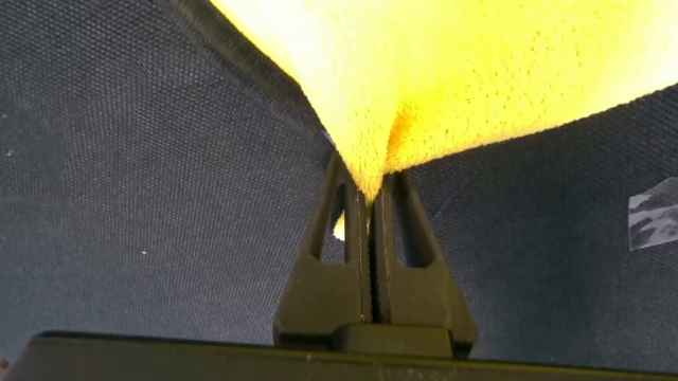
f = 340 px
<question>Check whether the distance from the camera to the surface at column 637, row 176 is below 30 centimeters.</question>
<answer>Yes.</answer>
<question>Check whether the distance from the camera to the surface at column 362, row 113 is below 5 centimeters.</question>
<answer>No.</answer>
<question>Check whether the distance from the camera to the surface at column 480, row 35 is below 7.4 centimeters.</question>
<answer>No.</answer>
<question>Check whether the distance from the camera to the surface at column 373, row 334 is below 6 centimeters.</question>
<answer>No.</answer>
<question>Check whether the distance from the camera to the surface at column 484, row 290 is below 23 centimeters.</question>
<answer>Yes.</answer>
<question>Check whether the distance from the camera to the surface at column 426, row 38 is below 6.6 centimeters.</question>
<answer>No.</answer>
